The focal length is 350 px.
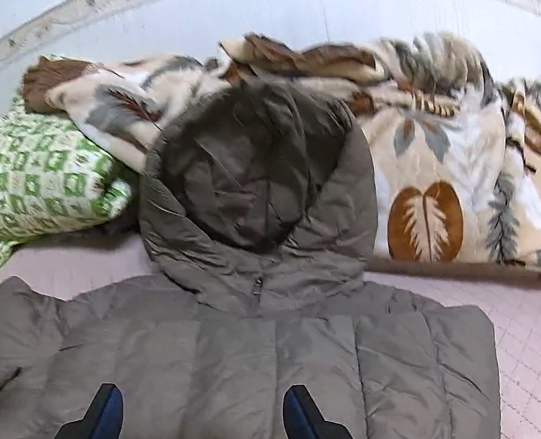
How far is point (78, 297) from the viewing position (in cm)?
41.2

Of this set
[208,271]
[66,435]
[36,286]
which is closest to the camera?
[66,435]

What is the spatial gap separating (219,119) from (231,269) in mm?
186

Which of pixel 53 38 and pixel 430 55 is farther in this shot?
pixel 53 38

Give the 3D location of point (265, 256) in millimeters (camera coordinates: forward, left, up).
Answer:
(442, 6, -47)

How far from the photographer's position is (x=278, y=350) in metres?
0.281

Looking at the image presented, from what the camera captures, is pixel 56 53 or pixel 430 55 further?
pixel 56 53

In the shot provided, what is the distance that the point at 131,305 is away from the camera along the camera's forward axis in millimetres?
384

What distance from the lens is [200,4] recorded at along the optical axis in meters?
0.660

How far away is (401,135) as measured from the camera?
469 mm

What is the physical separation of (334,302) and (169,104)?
385 millimetres

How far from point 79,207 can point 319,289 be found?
1.165 feet

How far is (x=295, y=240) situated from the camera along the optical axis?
0.401 meters

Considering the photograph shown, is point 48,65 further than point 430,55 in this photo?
Yes

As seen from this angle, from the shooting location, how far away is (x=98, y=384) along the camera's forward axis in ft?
0.782

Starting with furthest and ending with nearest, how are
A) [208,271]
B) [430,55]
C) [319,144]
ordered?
[430,55] → [208,271] → [319,144]

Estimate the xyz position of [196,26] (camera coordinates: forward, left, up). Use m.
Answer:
(0.682, 0.136, 0.443)

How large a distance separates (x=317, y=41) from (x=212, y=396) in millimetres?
691

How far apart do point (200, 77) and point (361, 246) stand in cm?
40.9

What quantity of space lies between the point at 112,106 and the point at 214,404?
445 millimetres

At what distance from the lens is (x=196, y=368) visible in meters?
0.264

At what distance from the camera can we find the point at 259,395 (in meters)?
0.237

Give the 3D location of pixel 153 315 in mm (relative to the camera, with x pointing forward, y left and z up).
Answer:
(362, 130, -106)
